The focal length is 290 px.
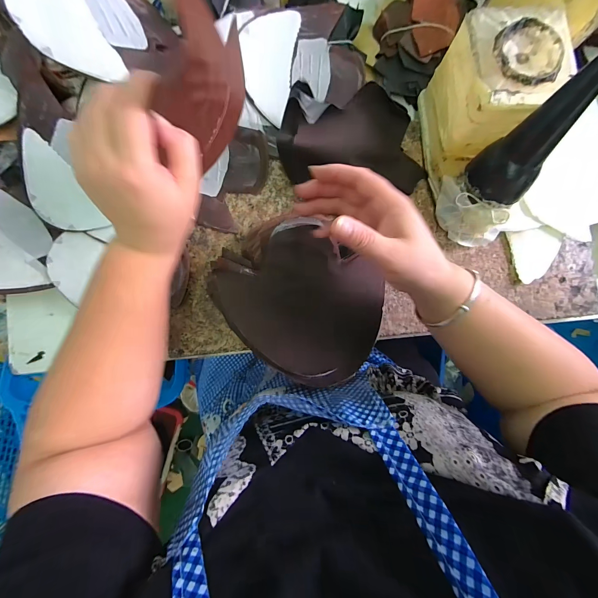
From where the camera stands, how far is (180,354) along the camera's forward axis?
0.389m

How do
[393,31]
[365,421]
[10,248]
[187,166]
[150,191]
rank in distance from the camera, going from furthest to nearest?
1. [393,31]
2. [10,248]
3. [365,421]
4. [187,166]
5. [150,191]

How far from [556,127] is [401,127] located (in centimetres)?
15.3

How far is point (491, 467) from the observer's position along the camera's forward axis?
20.4 centimetres

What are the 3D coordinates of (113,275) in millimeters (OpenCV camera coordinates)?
(-147, -18, 230)

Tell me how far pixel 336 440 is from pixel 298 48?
0.485 m

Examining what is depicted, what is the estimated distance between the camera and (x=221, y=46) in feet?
0.847

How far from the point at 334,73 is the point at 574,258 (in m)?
0.425

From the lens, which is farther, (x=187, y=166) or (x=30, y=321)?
(x=30, y=321)

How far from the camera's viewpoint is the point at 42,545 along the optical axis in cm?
20.2

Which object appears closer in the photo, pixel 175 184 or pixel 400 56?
pixel 175 184

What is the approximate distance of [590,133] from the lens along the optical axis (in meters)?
0.436

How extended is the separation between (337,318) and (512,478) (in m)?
0.193

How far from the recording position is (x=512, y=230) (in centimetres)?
39.6

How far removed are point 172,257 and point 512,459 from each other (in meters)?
0.312

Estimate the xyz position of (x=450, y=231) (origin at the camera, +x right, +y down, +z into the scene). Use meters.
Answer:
(0.203, -0.091, 0.391)

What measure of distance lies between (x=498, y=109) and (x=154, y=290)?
37.4cm

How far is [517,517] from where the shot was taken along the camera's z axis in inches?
6.92

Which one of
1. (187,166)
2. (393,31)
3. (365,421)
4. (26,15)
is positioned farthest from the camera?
(393,31)

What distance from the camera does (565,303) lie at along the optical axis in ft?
1.324

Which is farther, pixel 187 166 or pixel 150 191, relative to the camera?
pixel 187 166

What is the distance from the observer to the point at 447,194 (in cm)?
37.1

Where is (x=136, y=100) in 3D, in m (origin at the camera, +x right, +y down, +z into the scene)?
(-0.100, -0.123, 0.180)
